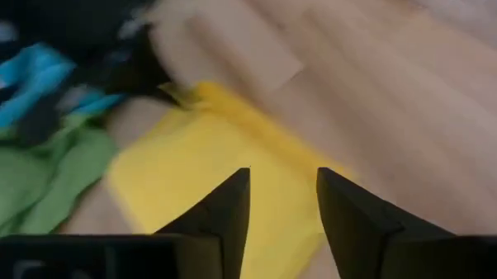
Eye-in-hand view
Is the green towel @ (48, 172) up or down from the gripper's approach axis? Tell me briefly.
The gripper should go down.
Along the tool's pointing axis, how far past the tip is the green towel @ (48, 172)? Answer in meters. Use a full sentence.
Only counting the approach direction, the green towel @ (48, 172) is forward of the fingertip plane by 0.196 m.
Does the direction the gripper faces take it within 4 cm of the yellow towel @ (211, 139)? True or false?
false
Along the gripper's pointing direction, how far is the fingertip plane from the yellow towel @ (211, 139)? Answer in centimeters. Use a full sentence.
The fingertips would draw even with the yellow towel @ (211, 139) after a forward move of 14.4 cm.
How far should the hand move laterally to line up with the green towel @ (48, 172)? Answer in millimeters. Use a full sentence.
The lateral shift required before the jaws line up with the green towel @ (48, 172) is 279 mm to the left.
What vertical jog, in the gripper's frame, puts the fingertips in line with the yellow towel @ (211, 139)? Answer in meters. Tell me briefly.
You'd move 0.043 m down.
